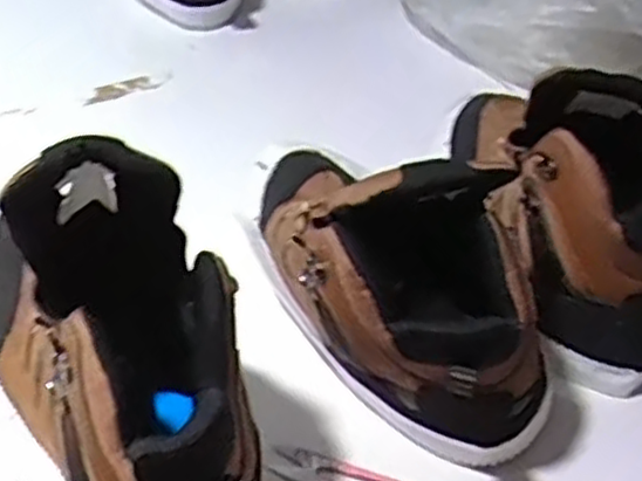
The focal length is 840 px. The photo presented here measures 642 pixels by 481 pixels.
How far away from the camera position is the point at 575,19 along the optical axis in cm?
74.3

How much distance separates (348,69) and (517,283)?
1.750ft

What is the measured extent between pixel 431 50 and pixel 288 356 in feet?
1.441

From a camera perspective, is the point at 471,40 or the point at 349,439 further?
the point at 471,40

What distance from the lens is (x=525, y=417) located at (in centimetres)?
47.6

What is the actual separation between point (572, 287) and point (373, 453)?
0.163 metres

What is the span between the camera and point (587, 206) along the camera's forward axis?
503 millimetres

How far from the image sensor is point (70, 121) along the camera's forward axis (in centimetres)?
75.3

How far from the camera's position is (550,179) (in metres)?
0.522

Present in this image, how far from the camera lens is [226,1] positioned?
85.4cm

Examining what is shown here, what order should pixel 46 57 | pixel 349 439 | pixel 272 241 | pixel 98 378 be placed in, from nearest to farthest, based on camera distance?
pixel 98 378, pixel 349 439, pixel 272 241, pixel 46 57

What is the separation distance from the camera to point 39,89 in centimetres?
78.9

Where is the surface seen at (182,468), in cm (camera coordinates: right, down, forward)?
(-5.7, 9.4, 34.8)

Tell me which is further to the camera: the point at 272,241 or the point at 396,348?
the point at 272,241

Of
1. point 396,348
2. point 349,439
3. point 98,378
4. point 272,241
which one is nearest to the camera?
point 98,378

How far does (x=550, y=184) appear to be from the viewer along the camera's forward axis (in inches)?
20.58

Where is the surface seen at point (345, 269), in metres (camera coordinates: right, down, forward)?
(0.013, 0.016, 0.450)

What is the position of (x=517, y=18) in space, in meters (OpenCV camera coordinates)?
(0.182, -0.206, 0.786)

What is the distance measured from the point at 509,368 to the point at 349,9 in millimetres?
567

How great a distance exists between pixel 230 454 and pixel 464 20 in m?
0.588

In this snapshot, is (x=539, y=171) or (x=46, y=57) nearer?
(x=539, y=171)

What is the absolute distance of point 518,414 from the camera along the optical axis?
473 mm

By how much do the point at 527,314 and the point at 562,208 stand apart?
0.093m
